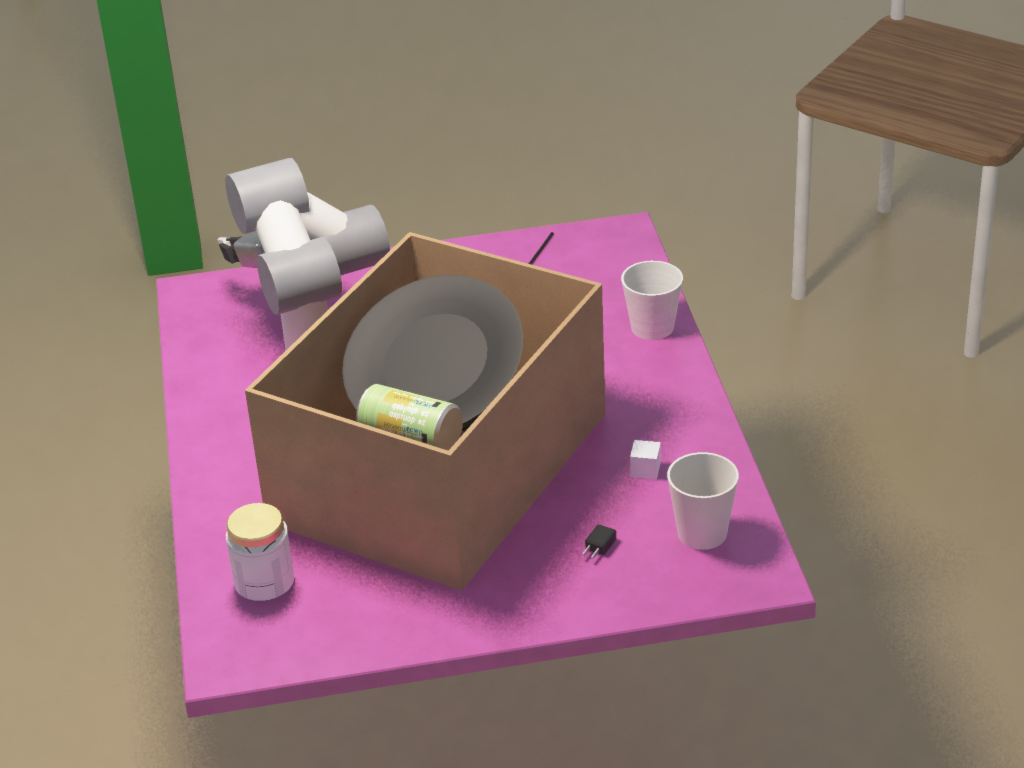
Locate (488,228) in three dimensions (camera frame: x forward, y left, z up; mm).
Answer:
(4493, 51, 336)

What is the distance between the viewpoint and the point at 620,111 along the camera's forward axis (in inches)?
191.59

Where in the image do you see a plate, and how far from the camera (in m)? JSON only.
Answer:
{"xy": [437, 343], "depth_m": 2.737}

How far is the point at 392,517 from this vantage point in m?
2.608

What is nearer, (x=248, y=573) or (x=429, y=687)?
(x=248, y=573)

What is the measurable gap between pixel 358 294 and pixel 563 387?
1.003 ft

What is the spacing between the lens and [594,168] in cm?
466.9

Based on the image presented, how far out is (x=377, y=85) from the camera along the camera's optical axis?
5.023m

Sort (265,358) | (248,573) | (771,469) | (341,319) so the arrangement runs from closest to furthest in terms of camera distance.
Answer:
1. (248,573)
2. (341,319)
3. (265,358)
4. (771,469)

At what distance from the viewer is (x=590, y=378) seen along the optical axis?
2812 mm

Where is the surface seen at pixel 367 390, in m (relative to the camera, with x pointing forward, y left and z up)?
(2.627, 0.183, -0.008)

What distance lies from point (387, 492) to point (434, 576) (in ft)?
0.431

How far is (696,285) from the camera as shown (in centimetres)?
428.2

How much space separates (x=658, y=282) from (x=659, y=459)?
360mm

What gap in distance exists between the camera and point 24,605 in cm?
360.6

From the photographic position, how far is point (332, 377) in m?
2.787

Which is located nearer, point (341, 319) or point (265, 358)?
point (341, 319)

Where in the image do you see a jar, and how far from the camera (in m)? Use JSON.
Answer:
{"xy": [259, 552], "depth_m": 2.568}

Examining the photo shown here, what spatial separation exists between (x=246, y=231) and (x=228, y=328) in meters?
0.265
